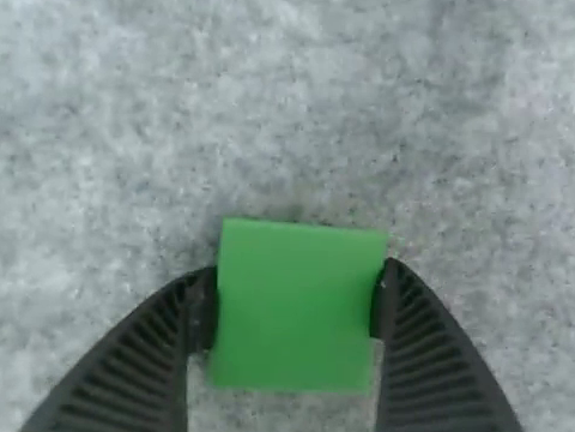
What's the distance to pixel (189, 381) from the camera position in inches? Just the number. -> 4.9
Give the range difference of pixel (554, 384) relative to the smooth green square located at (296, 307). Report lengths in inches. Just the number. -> 0.9
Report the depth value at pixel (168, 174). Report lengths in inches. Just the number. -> 4.6
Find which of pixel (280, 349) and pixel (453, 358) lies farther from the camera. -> pixel (280, 349)
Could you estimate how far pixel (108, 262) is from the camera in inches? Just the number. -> 4.6
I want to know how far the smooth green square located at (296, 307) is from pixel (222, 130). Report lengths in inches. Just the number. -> 1.6
